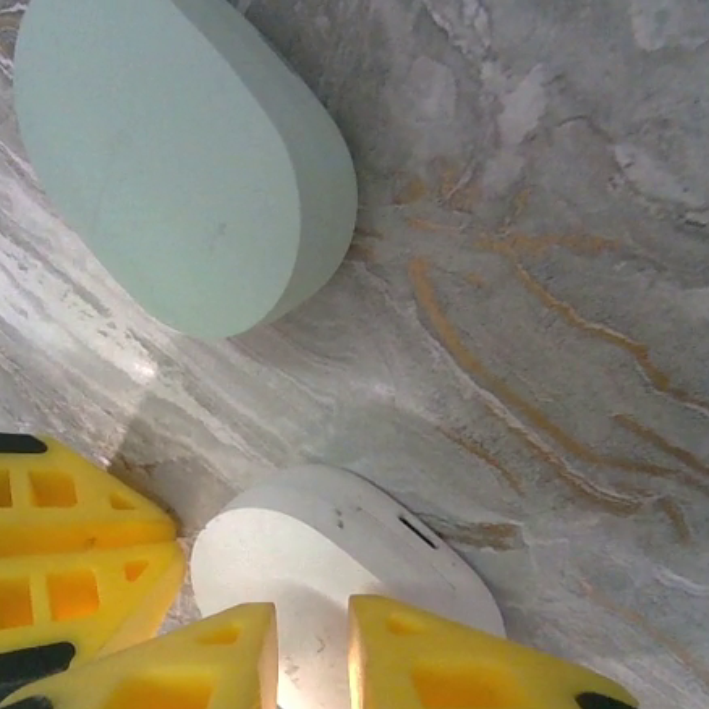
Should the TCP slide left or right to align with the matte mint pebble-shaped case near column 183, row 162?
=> The answer is left.
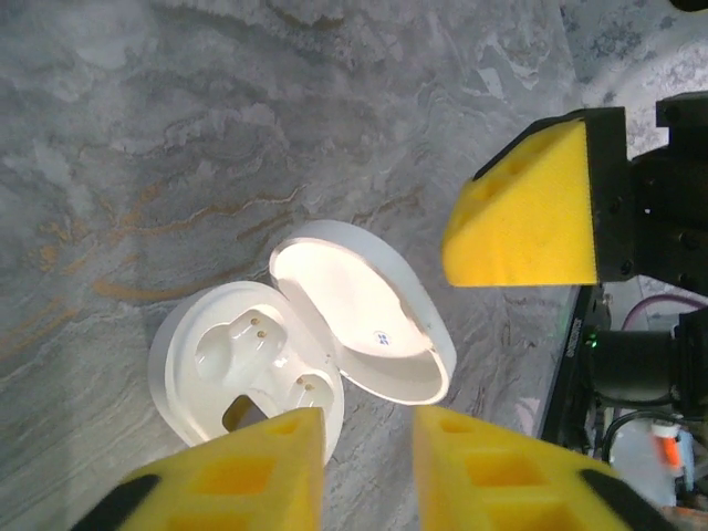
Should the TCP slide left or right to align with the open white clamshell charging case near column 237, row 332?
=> The answer is left.
